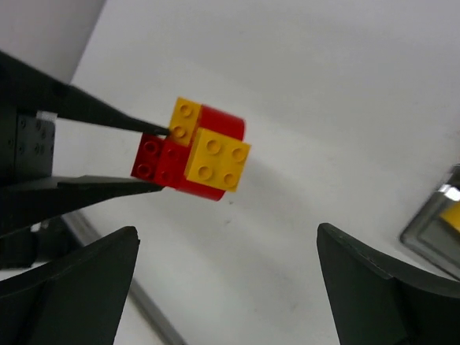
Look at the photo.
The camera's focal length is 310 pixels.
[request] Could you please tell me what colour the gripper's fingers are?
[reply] The gripper's fingers are black.
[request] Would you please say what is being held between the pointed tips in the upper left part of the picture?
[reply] It is a small cluster of red and yellow toy building bricks.
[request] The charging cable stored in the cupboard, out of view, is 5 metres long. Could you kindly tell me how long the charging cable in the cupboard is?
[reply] 5 metres
[request] Would the gripper still be short of the greyish tub at 446,228 after advancing 4 inches in the direction it points?
[reply] no
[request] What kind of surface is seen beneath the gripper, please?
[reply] A plain, pale, smooth surface
